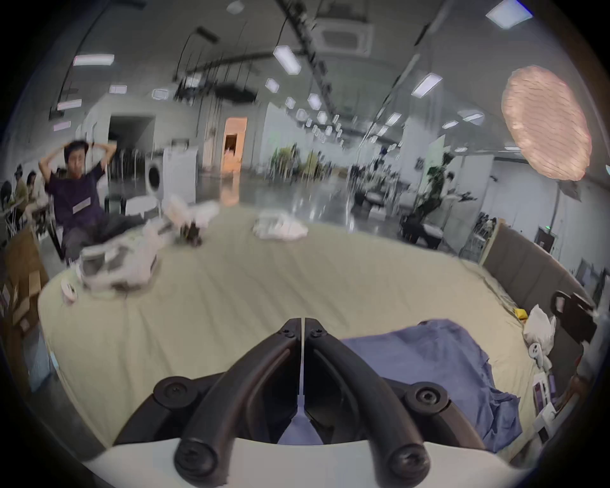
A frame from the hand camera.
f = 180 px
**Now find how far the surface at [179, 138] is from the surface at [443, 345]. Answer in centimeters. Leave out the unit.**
787.8

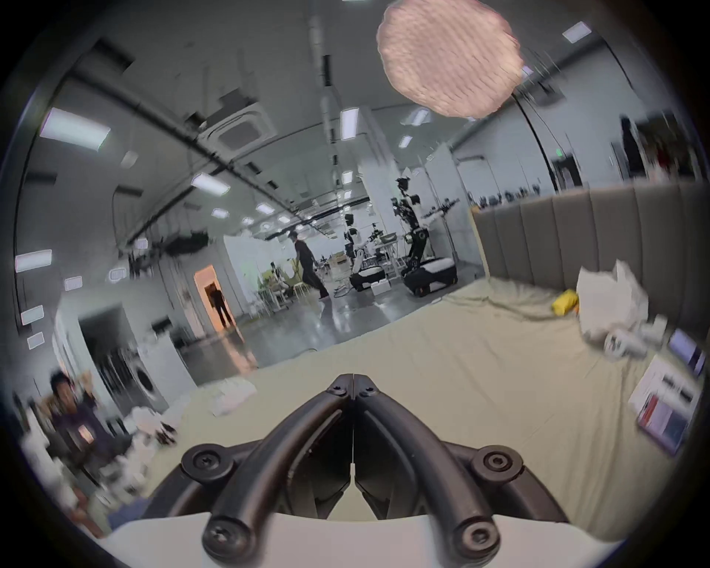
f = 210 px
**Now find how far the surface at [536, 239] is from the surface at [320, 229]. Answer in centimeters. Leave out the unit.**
703.1

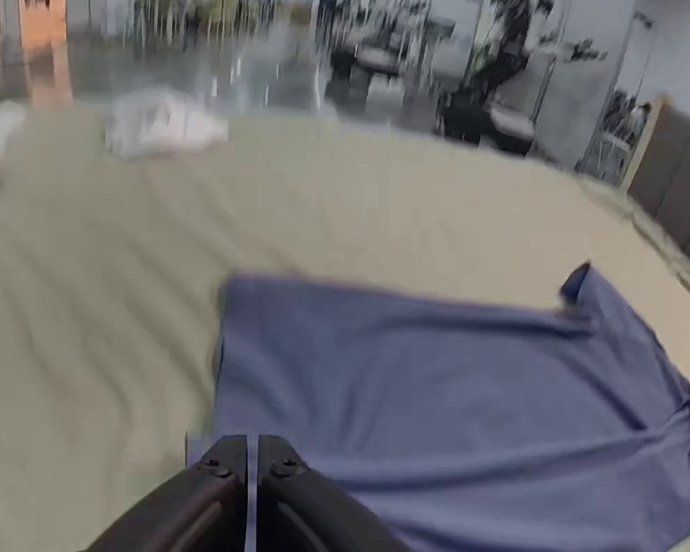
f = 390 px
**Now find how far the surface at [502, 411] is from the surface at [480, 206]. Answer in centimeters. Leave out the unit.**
44.2

